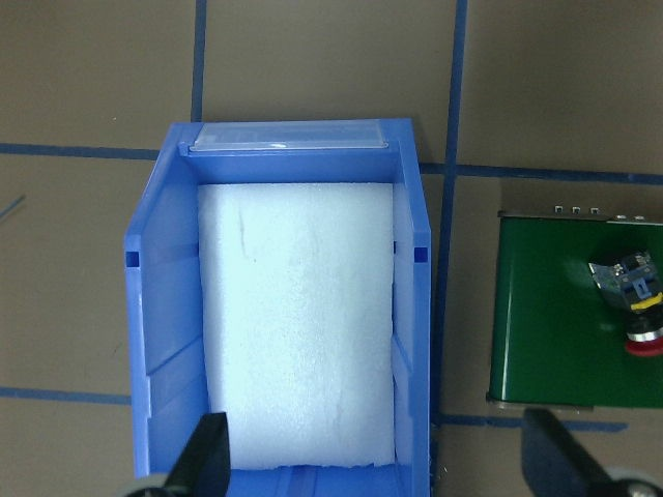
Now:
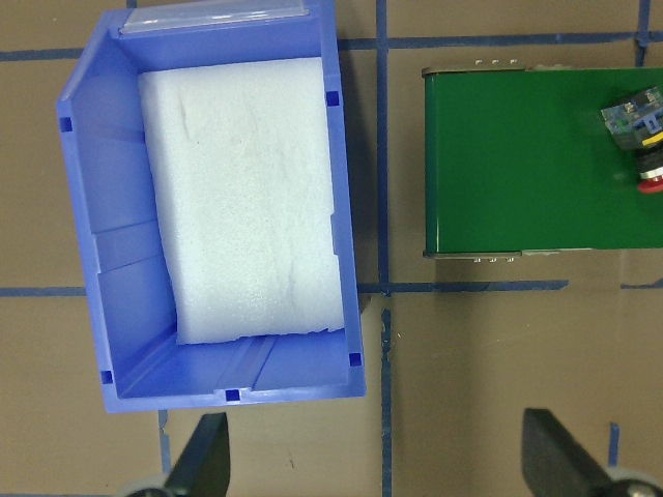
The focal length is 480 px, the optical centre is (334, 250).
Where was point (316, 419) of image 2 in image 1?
out of view
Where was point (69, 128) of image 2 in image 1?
[136, 263]
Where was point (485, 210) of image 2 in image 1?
[557, 362]
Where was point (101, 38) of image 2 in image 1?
[170, 157]
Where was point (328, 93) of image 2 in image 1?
[417, 249]
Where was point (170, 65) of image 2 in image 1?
[233, 180]
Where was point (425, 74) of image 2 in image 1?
[502, 216]
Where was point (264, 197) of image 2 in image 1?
[319, 321]
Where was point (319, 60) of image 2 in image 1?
[388, 187]
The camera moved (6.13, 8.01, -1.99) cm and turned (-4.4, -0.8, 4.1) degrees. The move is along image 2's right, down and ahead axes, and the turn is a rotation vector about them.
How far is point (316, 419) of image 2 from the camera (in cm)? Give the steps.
In image 1: out of view, so can't triangulate
Estimated depth ≈ 51.3 cm
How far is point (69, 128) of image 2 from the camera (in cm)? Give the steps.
In image 1: (136, 263)
Lens distortion: small
Without the rotation = (136, 263) rotated by (4.4, 0.8, -4.1) degrees = (144, 240)
Disparity in y = 240 - 128 = 112 px
Pixels from centre = 240 - 250 = -10 px
Depth = (focal length · move down - pixels from centre · move ahead) / disparity = (480 · 8.01 - (-10) · (-1.99)) / 112 = (3844.8 - 19.9) / 112 = 3824.9 / 112 = 34.2 cm
